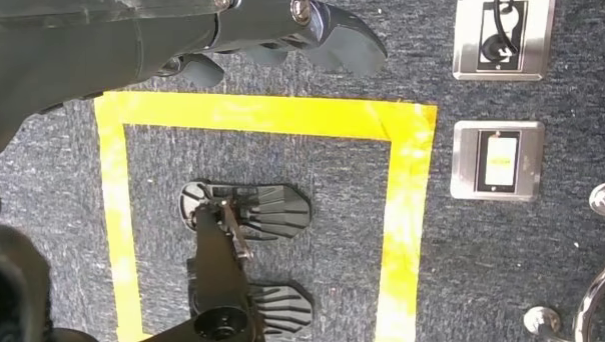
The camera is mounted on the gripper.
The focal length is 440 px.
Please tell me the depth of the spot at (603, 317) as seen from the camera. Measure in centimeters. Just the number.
69
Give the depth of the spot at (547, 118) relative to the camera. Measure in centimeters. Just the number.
63
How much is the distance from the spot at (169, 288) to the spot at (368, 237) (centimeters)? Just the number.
41
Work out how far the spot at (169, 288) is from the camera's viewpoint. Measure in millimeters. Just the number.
844
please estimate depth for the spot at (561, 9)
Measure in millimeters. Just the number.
587
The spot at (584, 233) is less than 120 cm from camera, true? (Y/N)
Y
